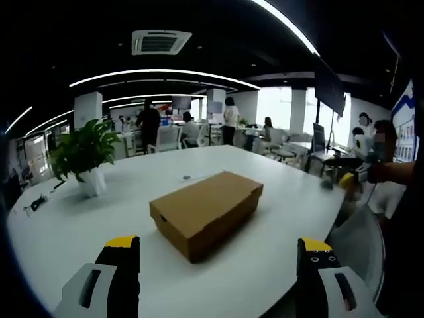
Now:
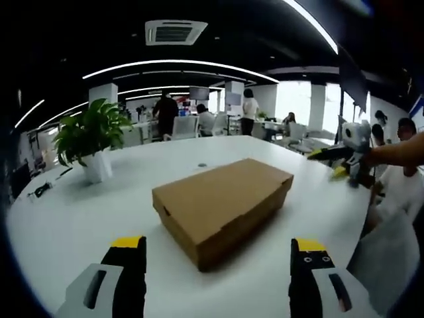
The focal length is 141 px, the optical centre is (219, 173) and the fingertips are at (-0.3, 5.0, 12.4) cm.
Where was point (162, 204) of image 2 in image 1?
[159, 213]
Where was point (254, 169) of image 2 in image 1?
[230, 181]
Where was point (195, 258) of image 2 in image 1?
[187, 251]
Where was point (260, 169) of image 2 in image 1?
[235, 181]
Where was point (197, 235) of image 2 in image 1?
[187, 232]
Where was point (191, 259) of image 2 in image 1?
[183, 254]
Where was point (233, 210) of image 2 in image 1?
[213, 214]
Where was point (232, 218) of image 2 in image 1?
[211, 220]
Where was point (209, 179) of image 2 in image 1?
[195, 191]
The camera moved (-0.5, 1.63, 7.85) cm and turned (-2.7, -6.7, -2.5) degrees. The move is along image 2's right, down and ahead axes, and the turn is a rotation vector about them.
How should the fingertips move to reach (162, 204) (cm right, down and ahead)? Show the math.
Match in image 1: (159, 213)
Lens distortion: too large to triangulate
Estimated depth: about 21.8 cm
Right of the camera: about -9.4 cm
Down from the camera: about 5.1 cm
From the fingertips = (right, down, depth) - fingertips = (-9.4, 5.1, 21.8) - (-0.3, 5.0, 12.4) = (-9.1, 0.1, 9.4) cm
Between the fingers? no
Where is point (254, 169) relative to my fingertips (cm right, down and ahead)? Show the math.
Match in image 1: (230, 181)
Lens distortion: small
Without the rotation = (230, 181) rotated by (2.7, 6.7, 2.5) degrees = (247, 175)
Parallax in x = 247 - 254 = -7 px, too small to triangulate
Estimated depth: about 35.5 cm
Right of the camera: about 9.2 cm
Down from the camera: about -1.1 cm
From the fingertips = (right, down, depth) - fingertips = (9.2, -1.1, 35.5) - (-0.3, 5.0, 12.4) = (9.5, -6.1, 23.1) cm
Between the fingers? no
